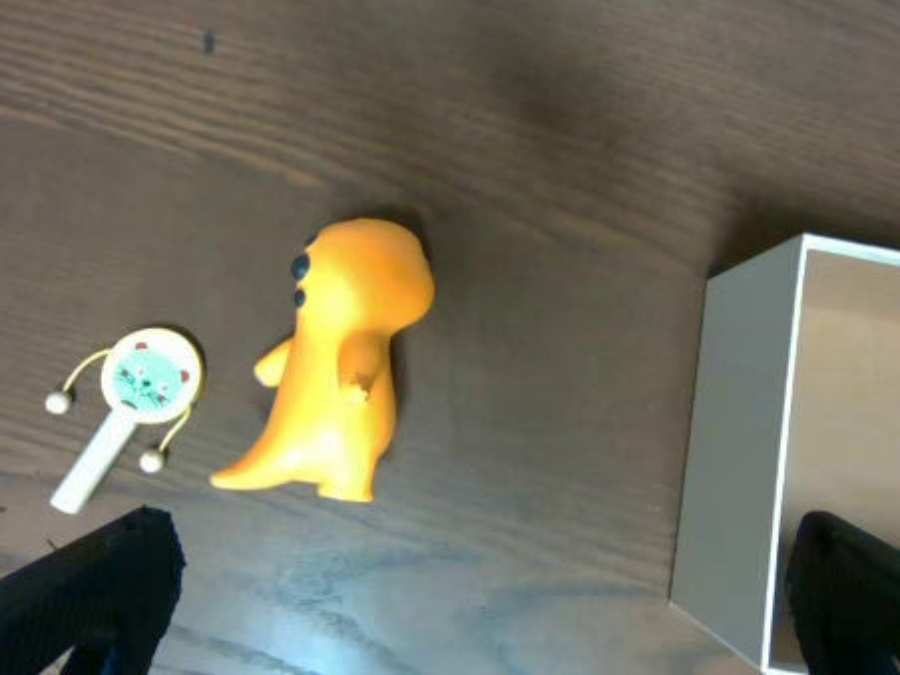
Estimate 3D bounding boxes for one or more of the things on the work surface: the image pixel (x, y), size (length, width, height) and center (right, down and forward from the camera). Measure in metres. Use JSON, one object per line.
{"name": "orange dinosaur toy", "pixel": [361, 281], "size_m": [0.137, 0.077, 0.083], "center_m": [-0.058, 0.010, 0.321]}

